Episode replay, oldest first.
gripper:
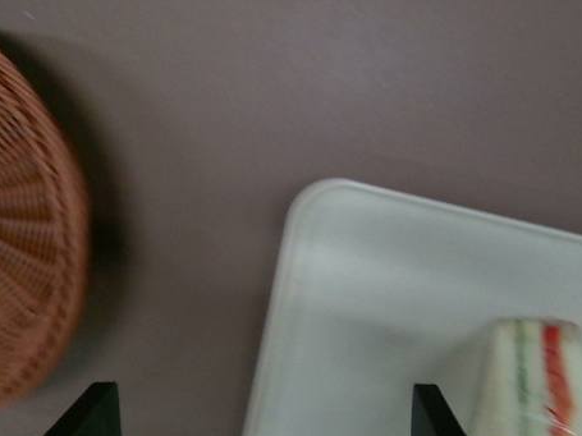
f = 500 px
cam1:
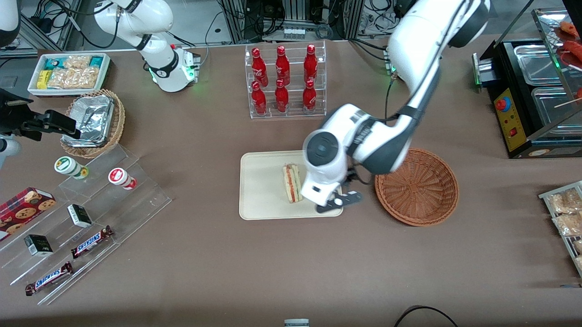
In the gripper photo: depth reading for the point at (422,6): 294 mm
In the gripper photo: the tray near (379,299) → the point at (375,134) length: 109 mm
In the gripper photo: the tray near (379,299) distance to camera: 329 mm
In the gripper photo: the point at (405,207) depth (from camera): 315 mm
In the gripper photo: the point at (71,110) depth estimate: 352 mm
